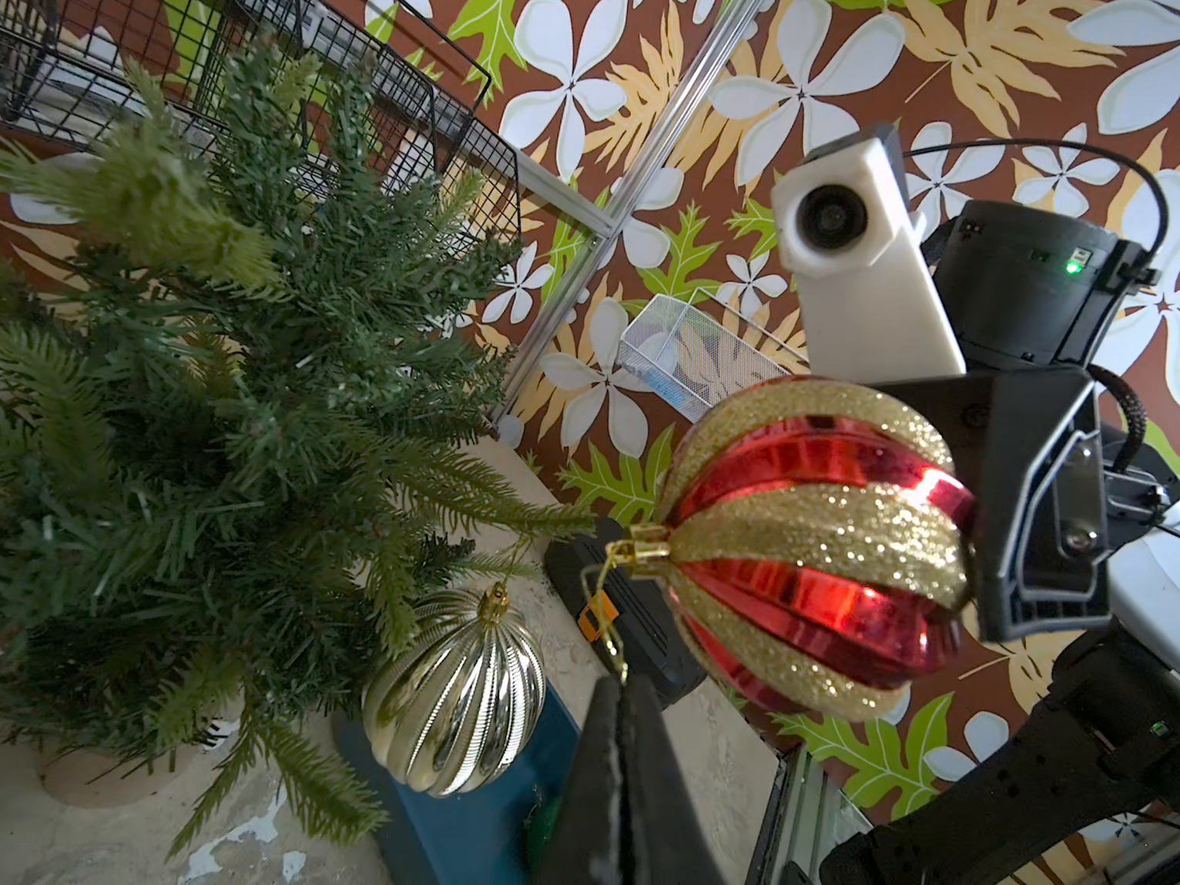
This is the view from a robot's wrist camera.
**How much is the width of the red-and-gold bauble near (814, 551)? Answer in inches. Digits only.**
2.3

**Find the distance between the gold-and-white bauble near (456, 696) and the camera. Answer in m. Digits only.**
0.200

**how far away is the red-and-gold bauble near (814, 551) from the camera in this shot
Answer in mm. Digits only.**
98

